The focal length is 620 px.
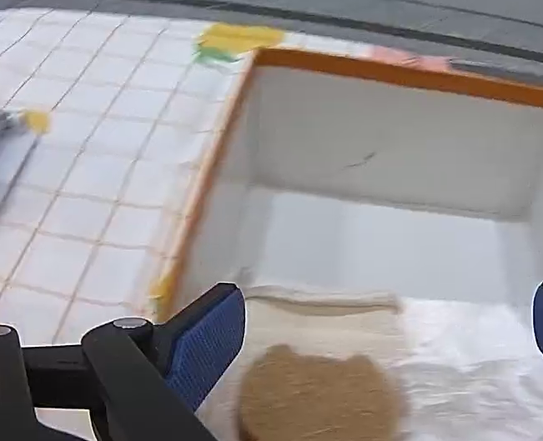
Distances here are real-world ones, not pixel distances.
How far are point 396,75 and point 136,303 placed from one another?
0.21 meters

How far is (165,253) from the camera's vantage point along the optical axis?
396 millimetres

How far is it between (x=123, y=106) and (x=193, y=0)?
3.816 feet

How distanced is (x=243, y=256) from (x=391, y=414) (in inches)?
6.25

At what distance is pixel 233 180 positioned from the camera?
35.8 cm

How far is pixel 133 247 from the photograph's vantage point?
399mm

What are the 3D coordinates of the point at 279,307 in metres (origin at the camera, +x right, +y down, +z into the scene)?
(0.003, 0.047, 0.341)

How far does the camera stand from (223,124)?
12.69 inches

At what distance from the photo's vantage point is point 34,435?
0.232 feet

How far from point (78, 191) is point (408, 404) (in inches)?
10.64

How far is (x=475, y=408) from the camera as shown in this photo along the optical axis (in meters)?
0.28

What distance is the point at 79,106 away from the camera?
0.51m

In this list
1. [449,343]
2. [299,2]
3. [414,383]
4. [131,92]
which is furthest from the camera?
[299,2]

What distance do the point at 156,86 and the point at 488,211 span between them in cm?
29.8

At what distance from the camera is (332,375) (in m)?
0.29

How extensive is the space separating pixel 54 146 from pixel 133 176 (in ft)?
0.25

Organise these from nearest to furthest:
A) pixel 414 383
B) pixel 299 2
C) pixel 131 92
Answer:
pixel 414 383
pixel 131 92
pixel 299 2

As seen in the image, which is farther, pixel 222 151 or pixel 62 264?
pixel 62 264

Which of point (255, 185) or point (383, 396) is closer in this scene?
point (383, 396)

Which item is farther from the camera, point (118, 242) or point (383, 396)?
point (118, 242)

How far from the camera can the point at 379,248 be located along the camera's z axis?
411 millimetres

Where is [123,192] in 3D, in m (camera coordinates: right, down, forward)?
(-0.106, -0.018, 0.435)

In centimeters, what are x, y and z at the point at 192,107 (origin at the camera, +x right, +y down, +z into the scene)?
(-6.7, -9.2, 51.2)
